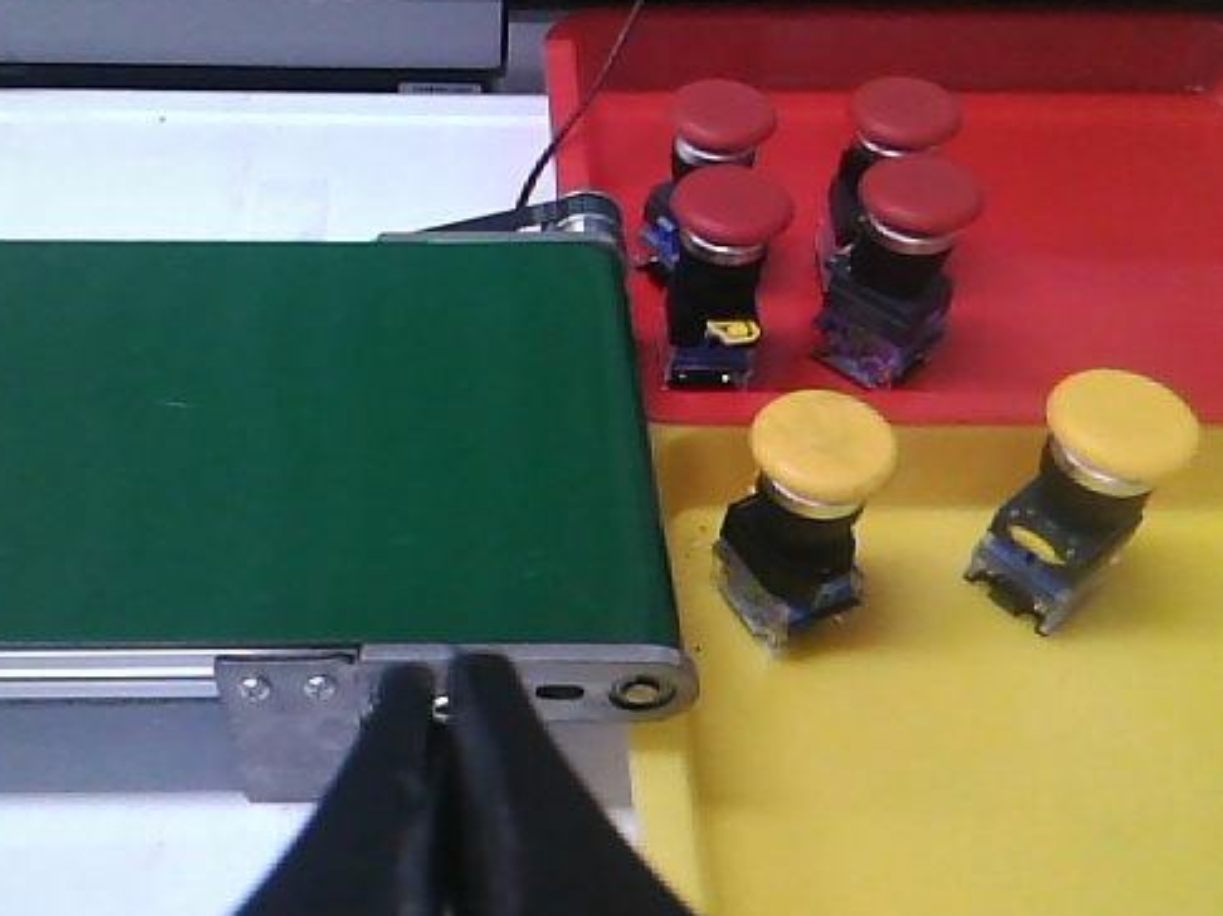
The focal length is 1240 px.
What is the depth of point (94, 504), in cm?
32.1
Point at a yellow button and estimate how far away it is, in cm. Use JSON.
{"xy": [826, 446], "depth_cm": 32.3}
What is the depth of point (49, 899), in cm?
32.3
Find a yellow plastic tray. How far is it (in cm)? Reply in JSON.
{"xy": [970, 826], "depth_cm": 33.2}
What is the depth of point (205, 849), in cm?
33.3
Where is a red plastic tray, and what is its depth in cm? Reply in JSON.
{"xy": [1105, 139], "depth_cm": 54.8}
